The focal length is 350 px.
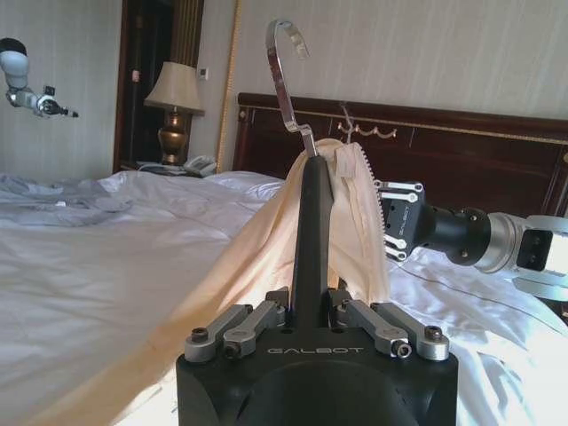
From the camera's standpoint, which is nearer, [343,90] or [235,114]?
[343,90]

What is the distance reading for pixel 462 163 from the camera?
1654 millimetres

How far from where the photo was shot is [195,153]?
2.83 meters

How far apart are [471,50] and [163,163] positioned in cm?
207.5

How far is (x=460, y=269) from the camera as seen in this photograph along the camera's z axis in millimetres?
1000

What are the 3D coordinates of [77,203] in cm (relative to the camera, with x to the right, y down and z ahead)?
(-63.7, -4.2, 106.1)

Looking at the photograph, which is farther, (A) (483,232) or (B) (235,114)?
(B) (235,114)

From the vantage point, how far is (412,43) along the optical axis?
70.88 inches

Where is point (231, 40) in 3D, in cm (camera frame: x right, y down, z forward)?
(-39.4, -127.3, 250.0)

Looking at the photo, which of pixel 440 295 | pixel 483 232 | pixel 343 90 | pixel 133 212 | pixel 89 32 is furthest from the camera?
pixel 89 32

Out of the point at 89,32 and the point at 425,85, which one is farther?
the point at 89,32

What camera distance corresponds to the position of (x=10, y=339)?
19.15 inches

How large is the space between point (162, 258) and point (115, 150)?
10.320 ft

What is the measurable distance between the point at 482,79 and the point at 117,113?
321.0 centimetres

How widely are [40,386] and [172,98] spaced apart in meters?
2.31

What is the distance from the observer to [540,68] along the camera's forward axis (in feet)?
4.94

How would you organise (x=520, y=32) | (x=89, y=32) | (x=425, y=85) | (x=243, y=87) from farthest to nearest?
(x=89, y=32) > (x=243, y=87) > (x=425, y=85) > (x=520, y=32)

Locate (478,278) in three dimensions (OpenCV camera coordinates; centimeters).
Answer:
(52.5, 16.6, 94.7)

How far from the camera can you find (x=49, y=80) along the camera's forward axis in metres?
3.01

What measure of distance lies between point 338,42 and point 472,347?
1.87m

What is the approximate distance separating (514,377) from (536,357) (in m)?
0.08

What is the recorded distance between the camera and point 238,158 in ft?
8.10

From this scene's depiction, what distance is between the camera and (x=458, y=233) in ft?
1.27
